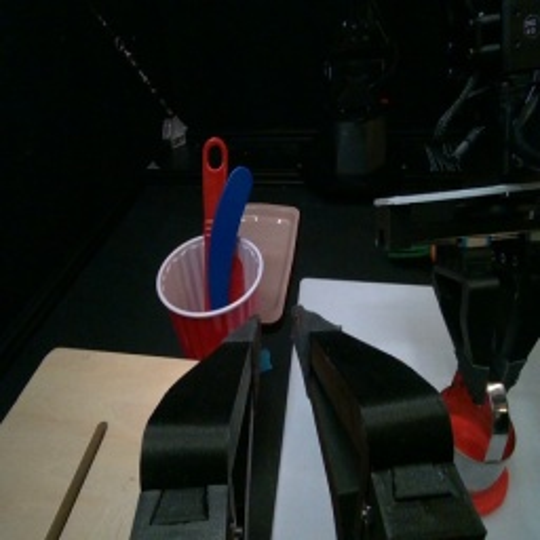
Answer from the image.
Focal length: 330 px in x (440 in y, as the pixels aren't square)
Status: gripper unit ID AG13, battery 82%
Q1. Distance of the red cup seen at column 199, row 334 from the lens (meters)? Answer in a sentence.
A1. The depth is 0.268 m.

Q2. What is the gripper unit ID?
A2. It's AG13.

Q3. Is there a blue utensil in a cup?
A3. Yes, a blue utensil is standing in a cup.

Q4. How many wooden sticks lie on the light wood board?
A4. Just one.

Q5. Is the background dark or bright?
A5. Dark

